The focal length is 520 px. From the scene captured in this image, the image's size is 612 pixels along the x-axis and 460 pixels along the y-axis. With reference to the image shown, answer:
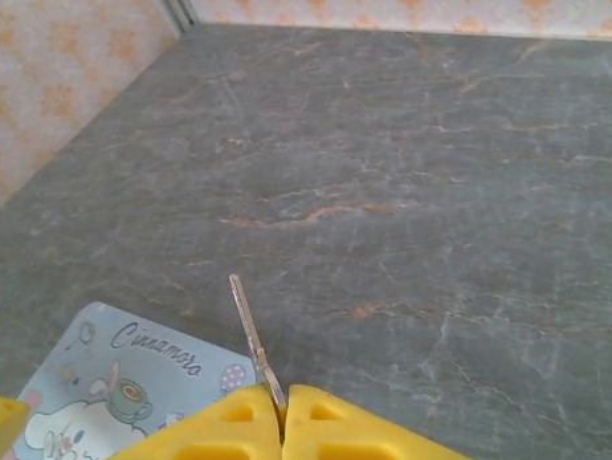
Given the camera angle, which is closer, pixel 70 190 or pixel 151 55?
pixel 70 190

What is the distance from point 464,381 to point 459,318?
0.045 metres

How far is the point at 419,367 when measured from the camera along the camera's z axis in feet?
1.153

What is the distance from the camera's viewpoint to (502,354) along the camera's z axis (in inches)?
13.33

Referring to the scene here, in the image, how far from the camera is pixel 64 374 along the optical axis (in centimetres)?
35.1

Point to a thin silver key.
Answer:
(255, 342)

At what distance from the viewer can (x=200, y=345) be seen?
32.8 centimetres

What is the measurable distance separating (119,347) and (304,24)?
1.816 feet

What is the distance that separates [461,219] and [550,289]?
0.288 ft

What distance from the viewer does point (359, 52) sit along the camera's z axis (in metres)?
0.616

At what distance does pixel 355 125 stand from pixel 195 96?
0.262m

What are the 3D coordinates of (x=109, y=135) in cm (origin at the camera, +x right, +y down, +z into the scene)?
(-27.2, -13.0, 69.9)

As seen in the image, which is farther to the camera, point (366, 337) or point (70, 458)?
point (366, 337)

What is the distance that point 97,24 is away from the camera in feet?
2.546

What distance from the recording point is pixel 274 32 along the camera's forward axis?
723 mm

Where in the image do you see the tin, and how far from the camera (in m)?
(127, 389), 0.326 m

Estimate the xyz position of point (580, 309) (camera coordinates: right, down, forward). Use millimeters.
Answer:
(177, 51, 340)

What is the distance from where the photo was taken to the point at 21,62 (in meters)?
0.706

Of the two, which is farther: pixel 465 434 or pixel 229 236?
pixel 229 236
